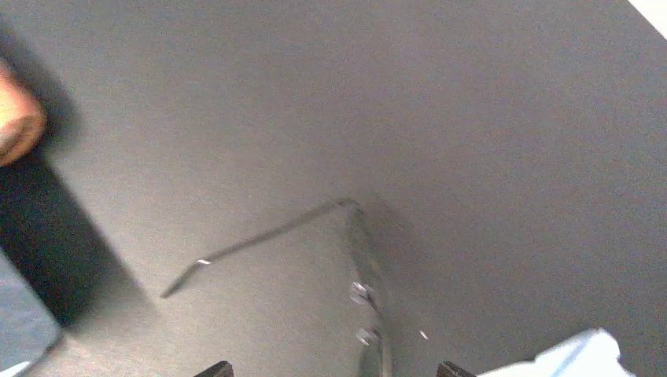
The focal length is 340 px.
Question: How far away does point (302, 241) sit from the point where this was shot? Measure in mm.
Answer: Close to 249 millimetres.

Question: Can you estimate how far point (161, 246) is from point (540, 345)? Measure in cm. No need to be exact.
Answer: I'd say 29 centimetres.

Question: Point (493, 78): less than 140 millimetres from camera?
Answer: no

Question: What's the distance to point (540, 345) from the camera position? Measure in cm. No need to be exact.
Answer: Somewhere near 25 centimetres.

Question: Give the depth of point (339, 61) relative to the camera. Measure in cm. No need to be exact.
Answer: Somewhere near 28 centimetres.

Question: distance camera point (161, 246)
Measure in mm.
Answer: The camera is 236 millimetres from point (161, 246).

